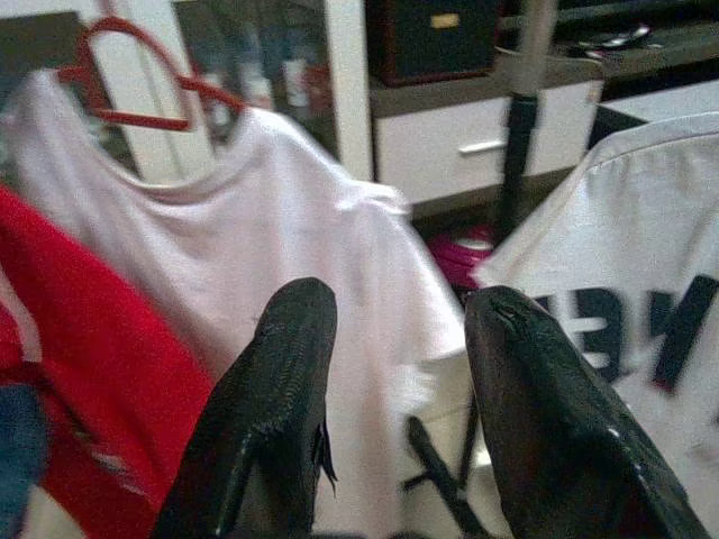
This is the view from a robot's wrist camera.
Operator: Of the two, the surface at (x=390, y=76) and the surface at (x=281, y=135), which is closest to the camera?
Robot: Looking at the surface at (x=390, y=76) and the surface at (x=281, y=135), what sits nearer the lens is the surface at (x=281, y=135).
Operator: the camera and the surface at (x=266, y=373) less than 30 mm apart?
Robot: no
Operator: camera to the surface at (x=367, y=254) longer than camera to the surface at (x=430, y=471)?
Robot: no
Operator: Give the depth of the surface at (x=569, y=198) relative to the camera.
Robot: Seen from the camera, the surface at (x=569, y=198) lies at a depth of 340 mm.
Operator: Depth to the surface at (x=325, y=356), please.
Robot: In this image, the depth of the surface at (x=325, y=356) is roughly 82 mm.
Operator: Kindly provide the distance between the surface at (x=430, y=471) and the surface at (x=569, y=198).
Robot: The straight-line distance between the surface at (x=430, y=471) and the surface at (x=569, y=198) is 713 mm.
